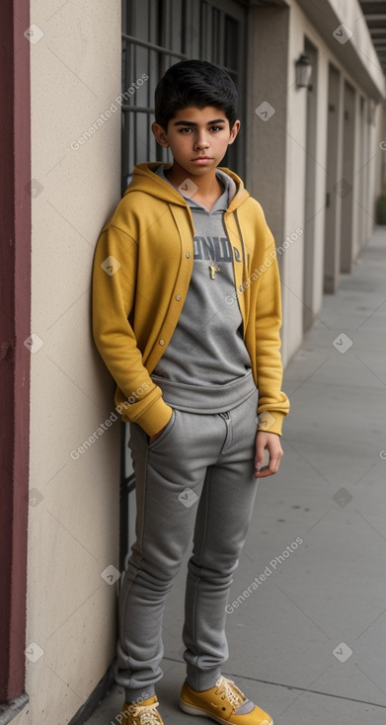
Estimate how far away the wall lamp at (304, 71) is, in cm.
685.2
